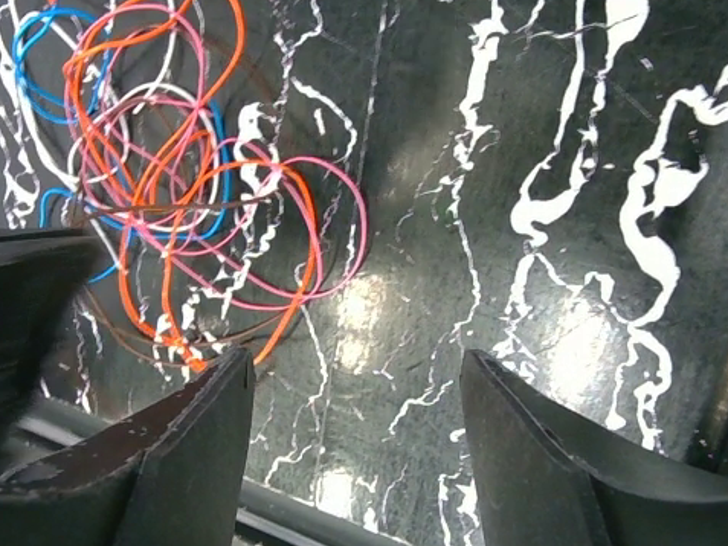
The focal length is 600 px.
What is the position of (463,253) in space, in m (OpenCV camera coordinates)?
(0.041, -0.008, 0.250)

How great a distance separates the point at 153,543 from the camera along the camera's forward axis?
77mm

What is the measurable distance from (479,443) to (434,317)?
0.14m

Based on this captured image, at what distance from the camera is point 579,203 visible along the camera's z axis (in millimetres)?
228

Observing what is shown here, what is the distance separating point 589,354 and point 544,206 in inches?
2.48

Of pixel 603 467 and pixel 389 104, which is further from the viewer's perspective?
pixel 389 104

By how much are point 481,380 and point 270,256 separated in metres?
0.18

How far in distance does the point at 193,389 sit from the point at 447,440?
0.19m

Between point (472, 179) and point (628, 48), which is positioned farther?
point (472, 179)

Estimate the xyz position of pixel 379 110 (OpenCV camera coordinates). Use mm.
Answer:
(6, -67, 248)

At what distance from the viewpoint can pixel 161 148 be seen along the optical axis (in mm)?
293

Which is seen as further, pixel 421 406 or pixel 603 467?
pixel 421 406

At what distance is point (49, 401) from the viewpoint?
0.38 metres

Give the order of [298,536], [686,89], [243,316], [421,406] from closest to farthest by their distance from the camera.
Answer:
[686,89], [421,406], [243,316], [298,536]

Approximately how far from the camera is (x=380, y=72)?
244 millimetres

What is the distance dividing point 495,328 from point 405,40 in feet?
0.40

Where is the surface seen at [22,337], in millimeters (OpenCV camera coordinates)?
(-111, 21, 191)

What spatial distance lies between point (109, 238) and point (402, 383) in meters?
0.18

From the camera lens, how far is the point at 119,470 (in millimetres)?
75

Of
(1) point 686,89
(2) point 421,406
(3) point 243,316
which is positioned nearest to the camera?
(1) point 686,89

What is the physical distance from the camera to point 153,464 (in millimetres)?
79

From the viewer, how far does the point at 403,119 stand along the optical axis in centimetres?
24.5

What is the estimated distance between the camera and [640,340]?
0.761 ft
